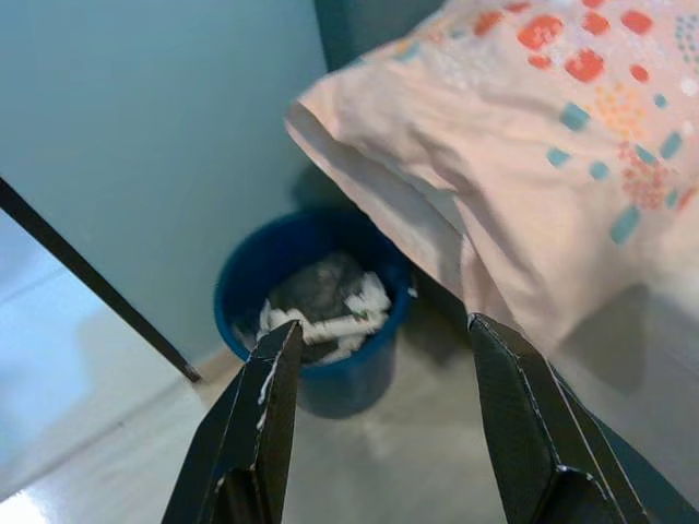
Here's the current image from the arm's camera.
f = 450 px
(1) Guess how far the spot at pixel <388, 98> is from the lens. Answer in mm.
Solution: ~420 millimetres.
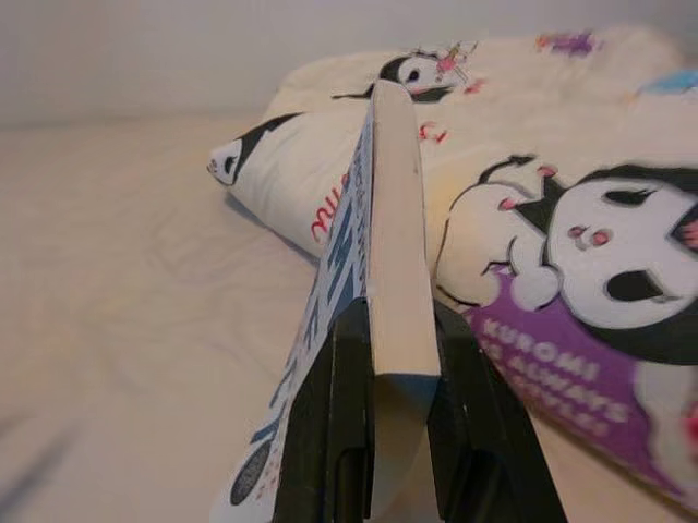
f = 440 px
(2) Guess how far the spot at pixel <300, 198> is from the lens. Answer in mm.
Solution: ~398 millimetres.
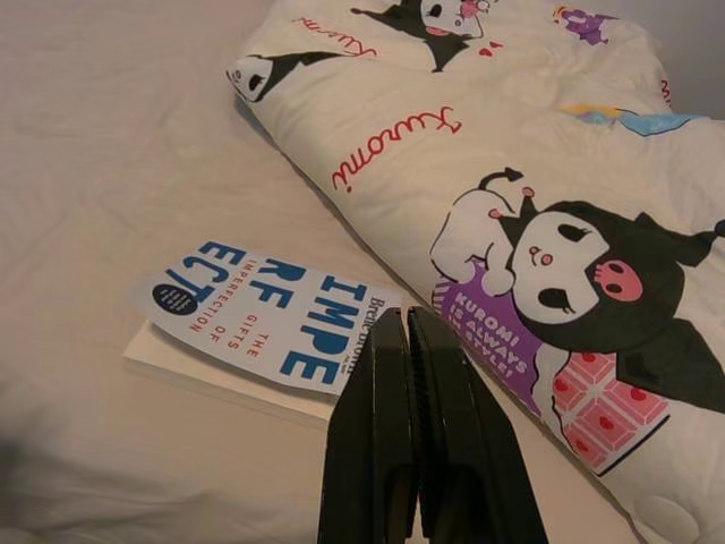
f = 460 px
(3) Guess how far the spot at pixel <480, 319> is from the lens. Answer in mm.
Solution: ~370 millimetres.
